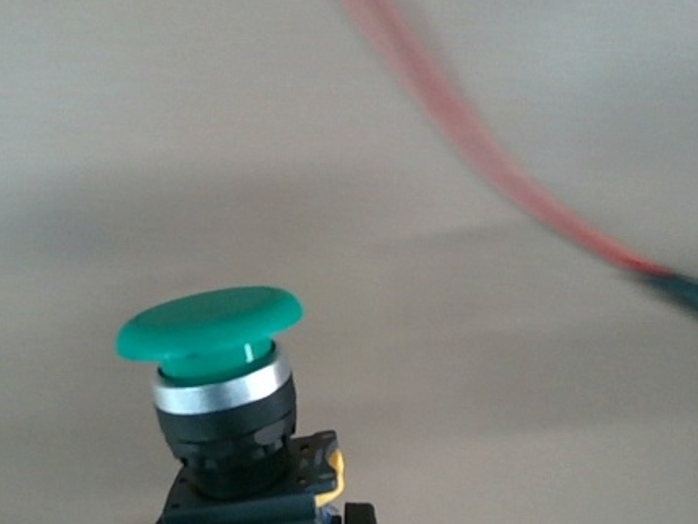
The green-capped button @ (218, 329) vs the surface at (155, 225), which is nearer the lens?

The green-capped button @ (218, 329)

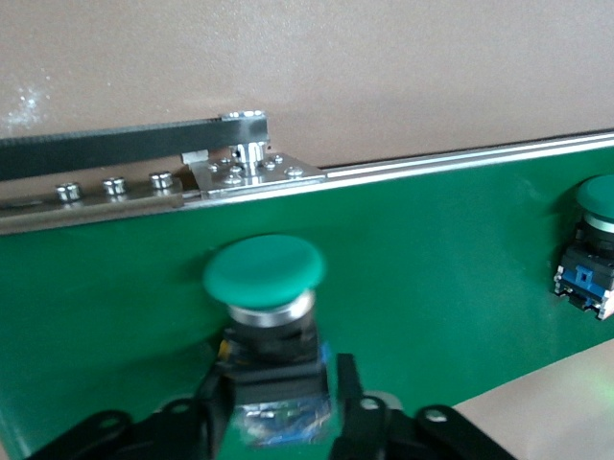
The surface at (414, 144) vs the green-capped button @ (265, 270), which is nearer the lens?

The green-capped button @ (265, 270)

